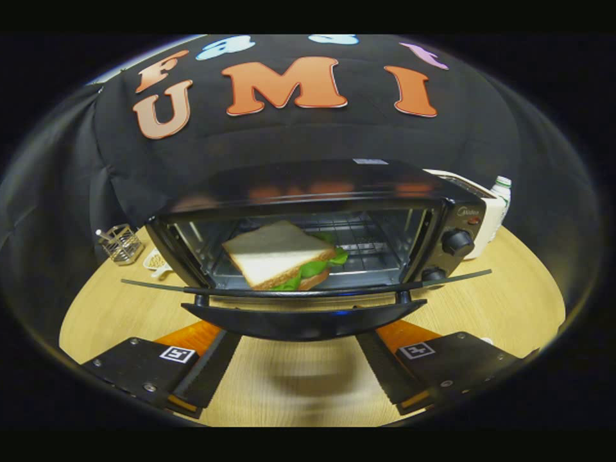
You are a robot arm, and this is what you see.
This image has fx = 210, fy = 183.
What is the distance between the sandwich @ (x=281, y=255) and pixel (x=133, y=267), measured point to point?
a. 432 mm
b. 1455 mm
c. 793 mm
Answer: a
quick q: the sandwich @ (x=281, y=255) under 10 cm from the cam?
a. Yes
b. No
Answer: b
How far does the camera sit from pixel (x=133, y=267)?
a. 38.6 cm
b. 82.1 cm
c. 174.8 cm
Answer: a
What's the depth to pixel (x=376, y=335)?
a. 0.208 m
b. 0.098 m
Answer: b
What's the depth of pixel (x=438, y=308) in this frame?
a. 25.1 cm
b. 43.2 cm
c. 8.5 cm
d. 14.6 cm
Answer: a
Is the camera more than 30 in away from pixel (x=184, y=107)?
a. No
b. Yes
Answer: a
